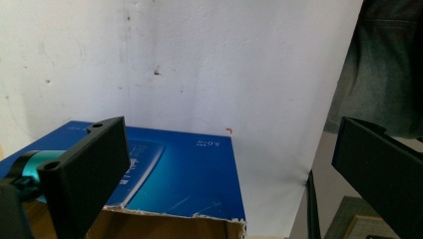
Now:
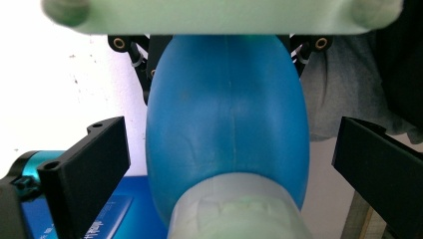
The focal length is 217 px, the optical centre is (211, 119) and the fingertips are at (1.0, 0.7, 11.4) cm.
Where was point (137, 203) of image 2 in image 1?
[170, 151]
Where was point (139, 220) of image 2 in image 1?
[174, 164]
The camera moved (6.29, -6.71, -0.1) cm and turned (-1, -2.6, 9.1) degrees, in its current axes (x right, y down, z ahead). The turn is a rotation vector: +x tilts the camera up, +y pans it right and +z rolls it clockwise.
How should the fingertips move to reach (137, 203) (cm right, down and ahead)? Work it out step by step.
In image 1: (170, 151)
Lens distortion: small
With the camera's turn undone = (170, 151) rotated by (1, 2.6, -9.1) degrees = (185, 152)
Disparity in y = 152 - 203 = -51 px
Pixels from centre = 152 - 119 = 33 px
Depth = (focal length × move down - pixels from centre × move ahead) / disparity = (217 × (-6.71) - 33 × (-0.1)) / (-51) = (-1456.07 - (-3.3)) / (-51) = -1452.77 / (-51) = 28.5 cm
Right of the camera ≈ -9.9 cm
Down from the camera ≈ 11.2 cm
From the fingertips = (right, down, depth) - fingertips = (-9.9, 11.2, 28.5) - (1.0, 0.7, 11.4) = (-10.9, 10.5, 17.1) cm
If I closed now, would that point be between the fingertips? no
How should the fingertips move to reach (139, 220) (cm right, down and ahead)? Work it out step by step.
In image 1: (174, 164)
Lens distortion: small
With the camera's turn undone = (174, 164) rotated by (1, 2.6, -9.1) degrees = (191, 164)
Disparity in y = 164 - 220 = -56 px
Pixels from centre = 164 - 119 = 45 px
Depth = (focal length × move down - pixels from centre × move ahead) / disparity = (217 × (-6.71) - 45 × (-0.1)) / (-56) = (-1456.07 - (-4.5)) / (-56) = -1451.57 / (-56) = 25.9 cm
Right of the camera ≈ -8.7 cm
Down from the camera ≈ 12.2 cm
From the fingertips = (right, down, depth) - fingertips = (-8.7, 12.2, 25.9) - (1.0, 0.7, 11.4) = (-9.7, 11.5, 14.5) cm
If I closed now, would that point be between the fingertips? no
